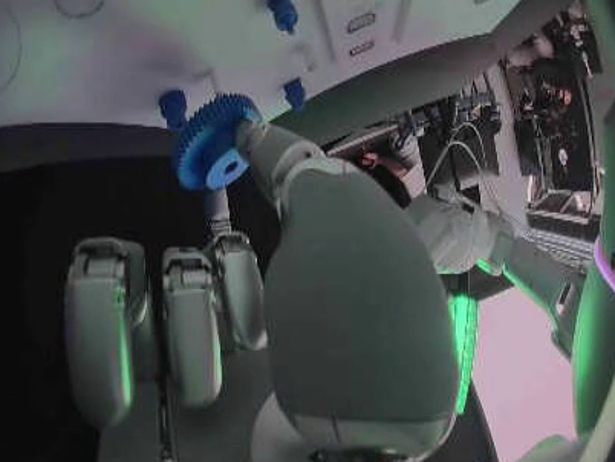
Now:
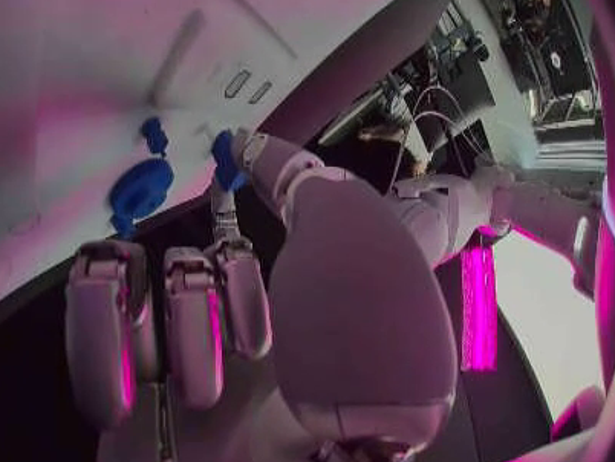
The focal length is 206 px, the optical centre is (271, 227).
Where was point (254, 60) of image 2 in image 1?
[380, 13]
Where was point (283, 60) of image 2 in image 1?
[389, 32]
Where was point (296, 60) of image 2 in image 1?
[393, 40]
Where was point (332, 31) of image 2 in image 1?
[426, 34]
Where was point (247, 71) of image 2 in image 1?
[371, 18]
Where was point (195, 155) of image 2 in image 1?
[272, 78]
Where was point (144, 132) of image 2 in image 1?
out of view
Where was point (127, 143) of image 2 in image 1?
out of view
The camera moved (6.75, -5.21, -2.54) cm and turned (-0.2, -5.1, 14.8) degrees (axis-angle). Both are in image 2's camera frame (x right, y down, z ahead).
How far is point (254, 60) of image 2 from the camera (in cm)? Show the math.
Match in image 1: (380, 13)
Lens distortion: too large to triangulate
Depth by eye ≈ 12.8 cm
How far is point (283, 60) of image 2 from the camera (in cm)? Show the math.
Match in image 1: (389, 32)
Lens distortion: too large to triangulate
Depth by eye ≈ 15.2 cm
